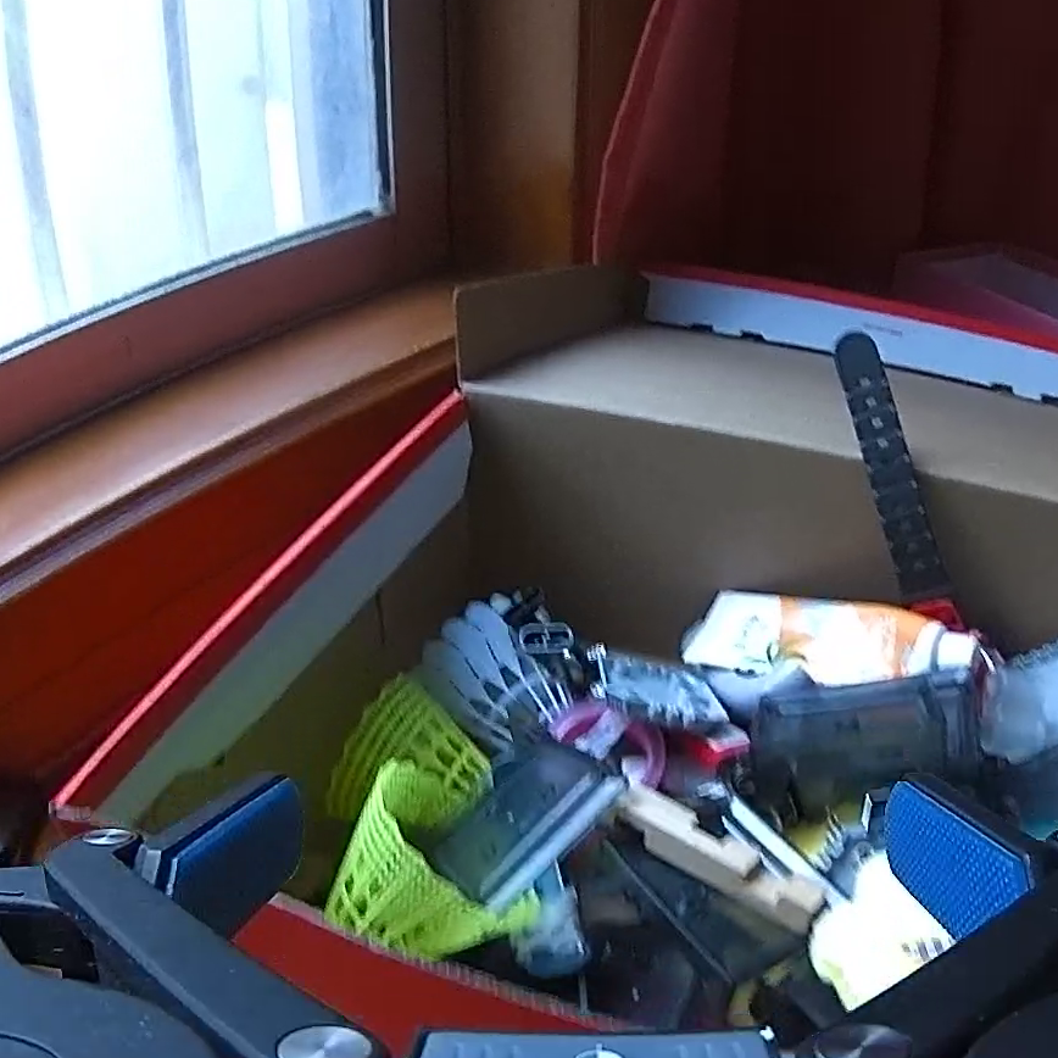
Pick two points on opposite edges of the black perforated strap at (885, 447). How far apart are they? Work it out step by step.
Actual span: about 10.7 cm
Endpoints: (853, 330), (930, 605)
Apparent span = sqrt((930 - 853)^2 + (605 - 330)^2) = 286 px
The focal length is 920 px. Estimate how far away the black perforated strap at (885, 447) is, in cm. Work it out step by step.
Distance = focal length * actual span / apparent span = 920 * 10.7 / 286 = 34.4 cm
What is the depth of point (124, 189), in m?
0.513
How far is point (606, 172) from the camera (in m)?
0.499
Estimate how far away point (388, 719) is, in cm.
30.8
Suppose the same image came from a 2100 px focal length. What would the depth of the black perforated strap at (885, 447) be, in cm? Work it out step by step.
Distance = focal length * actual span / apparent span = 2100 * 10.7 / 286 = 78.6 cm
